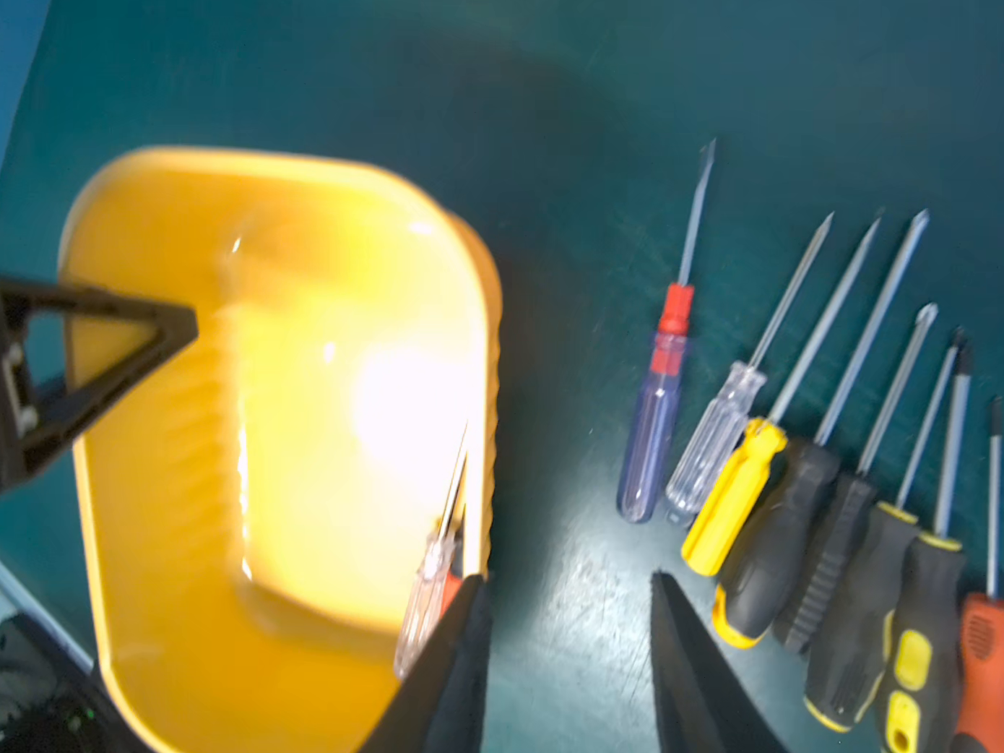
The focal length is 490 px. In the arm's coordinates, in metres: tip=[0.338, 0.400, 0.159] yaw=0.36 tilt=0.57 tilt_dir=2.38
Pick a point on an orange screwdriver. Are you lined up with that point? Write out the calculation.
Orange screwdriver: pixel (989, 751)
Going straight down, the gripper lands at: (635, 481)
Gap right in the picture ≈ 0.130 m
Gap up in the picture ≈ -0.085 m
Picture right, in the arm's axes = (cos(yaw), sin(yaw)) = (cos(0.36), sin(0.36)) = (0.936, 0.352)
Picture up, in the arm's axes = (-sin(yaw), cos(yaw)) = (-0.352, 0.936)
Move = gap right · picture right + gap up · picture up = 0.130 · (0.936, 0.352) + (-0.085) · (-0.352, 0.936) = (0.152, -0.034) m
Target = tip + move = (0.338, 0.400) + (0.152, -0.034) = (0.490, 0.366) m
Length of the move = √(0.152² + (-0.034)²) = 0.156 m
Lined up (within 0.02 m)? 0.156 ≥ 0.02, so no
